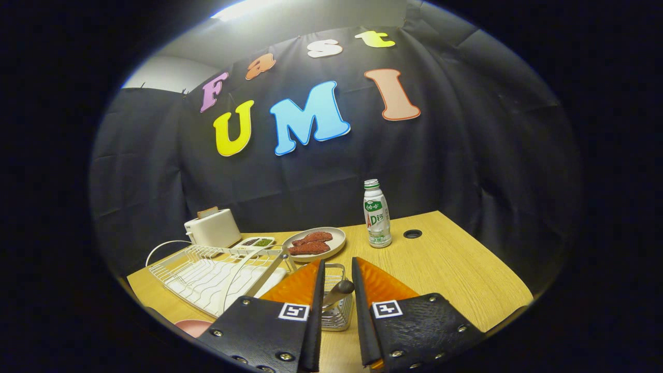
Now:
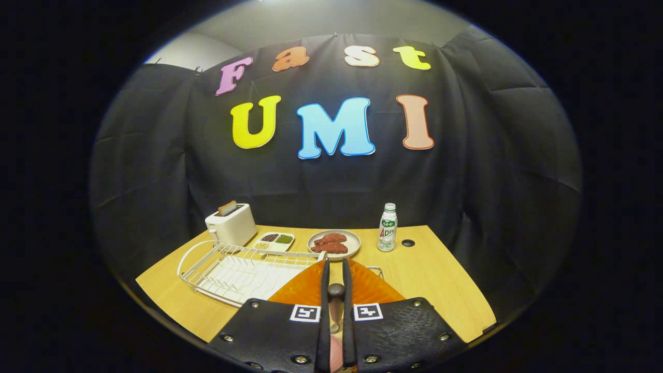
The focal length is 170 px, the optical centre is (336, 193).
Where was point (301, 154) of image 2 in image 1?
[278, 151]
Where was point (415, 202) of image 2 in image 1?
[415, 183]
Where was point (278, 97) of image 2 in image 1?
[252, 101]
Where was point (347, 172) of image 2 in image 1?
[327, 161]
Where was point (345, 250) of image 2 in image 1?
[325, 249]
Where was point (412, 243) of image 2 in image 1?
[418, 234]
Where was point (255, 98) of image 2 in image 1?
[232, 107]
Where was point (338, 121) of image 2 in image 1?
[308, 109]
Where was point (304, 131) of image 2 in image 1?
[278, 128]
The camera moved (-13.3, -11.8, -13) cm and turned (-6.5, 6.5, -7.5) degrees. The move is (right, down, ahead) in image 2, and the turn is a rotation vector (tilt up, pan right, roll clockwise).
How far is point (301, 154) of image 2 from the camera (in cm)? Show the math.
In image 1: (278, 151)
Lens distortion: too large to triangulate
Depth ≈ 75.7 cm
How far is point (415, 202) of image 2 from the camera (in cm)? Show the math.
In image 1: (415, 183)
Lens distortion: too large to triangulate
Depth ≈ 73.5 cm
